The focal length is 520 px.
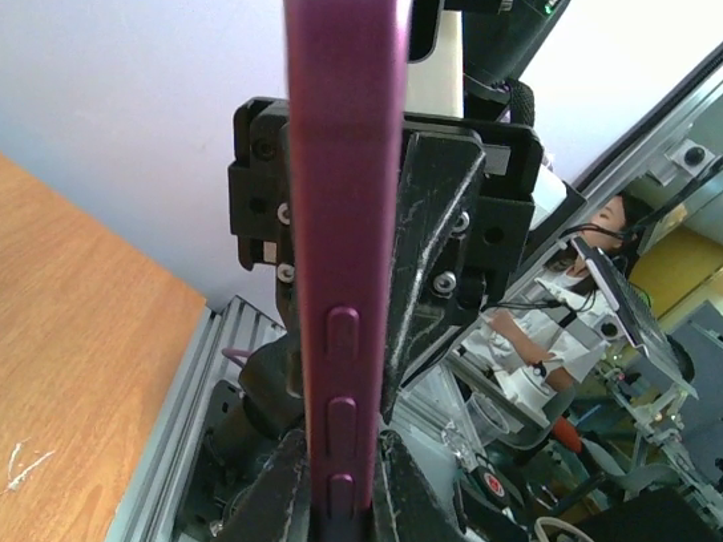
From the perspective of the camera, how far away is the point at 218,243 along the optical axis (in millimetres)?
723

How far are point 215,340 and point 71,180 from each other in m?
0.289

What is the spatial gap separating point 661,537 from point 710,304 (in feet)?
7.747

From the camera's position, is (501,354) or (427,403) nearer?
(427,403)

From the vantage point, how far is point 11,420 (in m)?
0.376

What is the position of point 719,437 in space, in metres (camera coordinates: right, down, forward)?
(2.179, 1.017, 3.231)

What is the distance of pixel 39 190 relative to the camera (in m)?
0.620

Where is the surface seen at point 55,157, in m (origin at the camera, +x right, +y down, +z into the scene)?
(-0.400, -0.148, 0.658)

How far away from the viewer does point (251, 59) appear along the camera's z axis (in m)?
0.641

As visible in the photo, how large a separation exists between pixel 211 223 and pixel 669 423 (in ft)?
11.180

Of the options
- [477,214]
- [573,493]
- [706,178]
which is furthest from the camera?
[573,493]

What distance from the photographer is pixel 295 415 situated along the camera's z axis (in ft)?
1.426

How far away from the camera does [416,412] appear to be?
0.938 meters

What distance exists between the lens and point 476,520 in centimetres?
77.7

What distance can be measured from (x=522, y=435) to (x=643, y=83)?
108.3 cm

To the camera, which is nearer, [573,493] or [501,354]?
[501,354]

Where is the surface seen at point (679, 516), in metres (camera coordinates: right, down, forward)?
(1.003, 0.774, 1.668)

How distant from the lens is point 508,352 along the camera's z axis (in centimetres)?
152.3

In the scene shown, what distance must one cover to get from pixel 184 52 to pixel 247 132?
54.3 centimetres

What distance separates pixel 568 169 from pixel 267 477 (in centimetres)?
72.2

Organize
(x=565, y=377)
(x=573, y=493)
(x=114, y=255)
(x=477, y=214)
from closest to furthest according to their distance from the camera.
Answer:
(x=477, y=214) < (x=114, y=255) < (x=565, y=377) < (x=573, y=493)

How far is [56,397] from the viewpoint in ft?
1.379

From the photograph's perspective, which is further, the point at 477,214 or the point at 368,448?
the point at 477,214
